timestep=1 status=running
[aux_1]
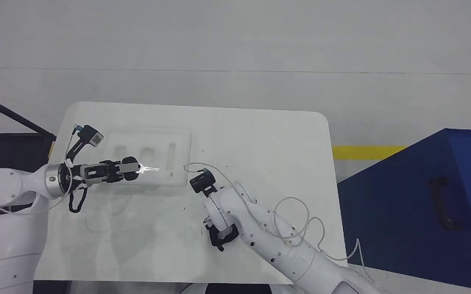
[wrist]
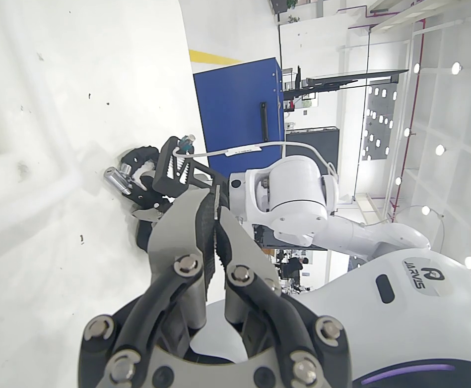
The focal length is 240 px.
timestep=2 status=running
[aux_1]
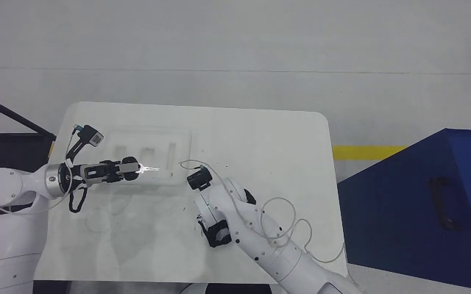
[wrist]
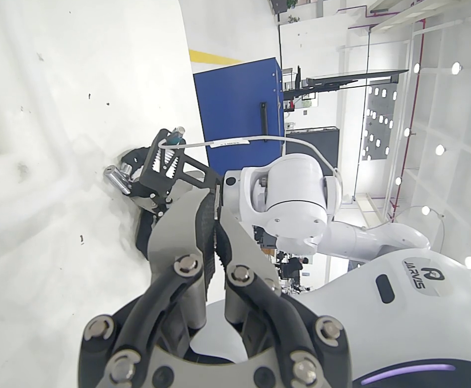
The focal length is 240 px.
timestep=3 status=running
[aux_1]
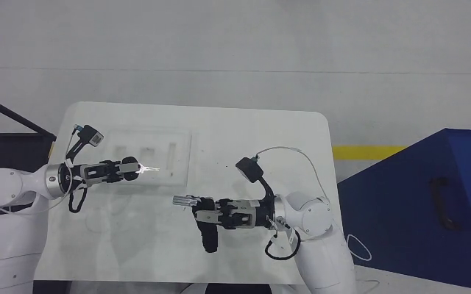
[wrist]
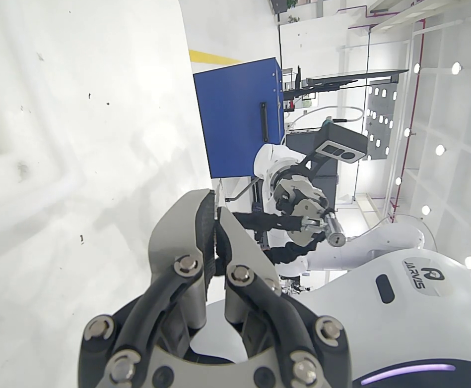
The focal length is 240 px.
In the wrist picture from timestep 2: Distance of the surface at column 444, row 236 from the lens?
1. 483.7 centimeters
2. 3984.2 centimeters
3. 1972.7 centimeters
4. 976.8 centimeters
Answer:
1
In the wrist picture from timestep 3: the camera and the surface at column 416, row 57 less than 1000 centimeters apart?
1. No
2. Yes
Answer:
2
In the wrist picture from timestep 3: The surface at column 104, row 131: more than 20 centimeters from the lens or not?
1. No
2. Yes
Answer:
2
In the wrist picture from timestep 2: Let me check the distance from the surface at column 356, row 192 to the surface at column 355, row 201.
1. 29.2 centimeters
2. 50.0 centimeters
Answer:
1
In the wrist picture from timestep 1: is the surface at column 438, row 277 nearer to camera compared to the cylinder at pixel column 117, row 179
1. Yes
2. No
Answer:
2
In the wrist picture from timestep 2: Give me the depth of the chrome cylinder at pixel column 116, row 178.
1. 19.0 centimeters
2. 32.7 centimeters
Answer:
2
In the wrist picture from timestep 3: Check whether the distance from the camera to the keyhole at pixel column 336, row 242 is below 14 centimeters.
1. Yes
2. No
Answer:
2
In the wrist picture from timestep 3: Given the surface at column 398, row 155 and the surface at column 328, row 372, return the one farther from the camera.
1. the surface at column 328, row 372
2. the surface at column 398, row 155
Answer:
2
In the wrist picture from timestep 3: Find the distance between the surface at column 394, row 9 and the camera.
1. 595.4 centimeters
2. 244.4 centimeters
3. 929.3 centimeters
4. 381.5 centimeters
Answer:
1
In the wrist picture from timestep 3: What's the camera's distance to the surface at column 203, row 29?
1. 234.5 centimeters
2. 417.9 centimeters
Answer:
1
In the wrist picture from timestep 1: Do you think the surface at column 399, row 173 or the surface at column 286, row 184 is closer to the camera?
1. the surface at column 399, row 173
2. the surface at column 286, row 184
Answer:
2
